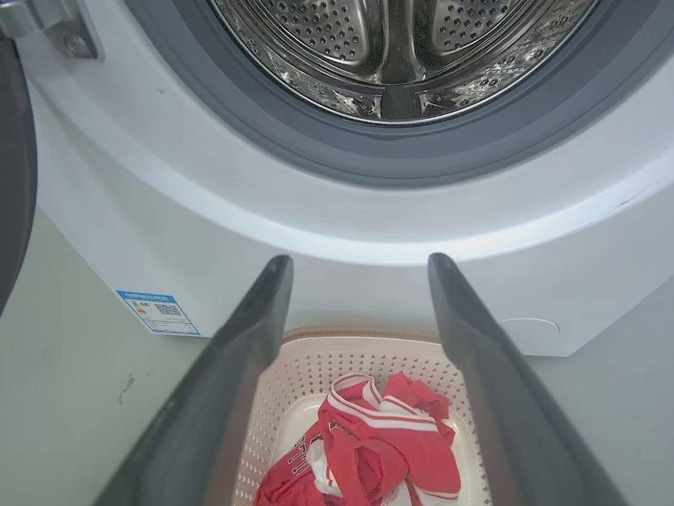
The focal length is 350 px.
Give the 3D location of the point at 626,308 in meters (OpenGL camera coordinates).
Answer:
(0.333, -0.064, -0.365)

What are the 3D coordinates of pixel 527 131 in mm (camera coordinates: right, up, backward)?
(138, 88, -235)

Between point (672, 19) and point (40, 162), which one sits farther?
point (40, 162)

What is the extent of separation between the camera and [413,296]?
1.236 ft

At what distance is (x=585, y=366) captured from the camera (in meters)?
0.498

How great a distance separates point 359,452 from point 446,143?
286 mm

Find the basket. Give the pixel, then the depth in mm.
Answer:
(341, 359), 417 mm

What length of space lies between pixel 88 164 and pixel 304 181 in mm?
168

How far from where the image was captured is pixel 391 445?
0.329 metres

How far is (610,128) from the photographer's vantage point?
0.742ft

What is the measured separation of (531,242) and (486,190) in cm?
6.7

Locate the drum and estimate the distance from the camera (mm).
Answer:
[397, 56], 592 mm

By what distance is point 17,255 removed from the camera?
0.241 metres

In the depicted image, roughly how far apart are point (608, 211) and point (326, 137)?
23.9cm

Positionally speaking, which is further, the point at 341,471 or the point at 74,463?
the point at 74,463

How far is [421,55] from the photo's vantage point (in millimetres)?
591

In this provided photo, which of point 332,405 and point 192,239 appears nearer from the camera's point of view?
point 192,239

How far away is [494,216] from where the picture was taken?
300 mm

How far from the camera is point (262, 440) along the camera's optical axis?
0.409m
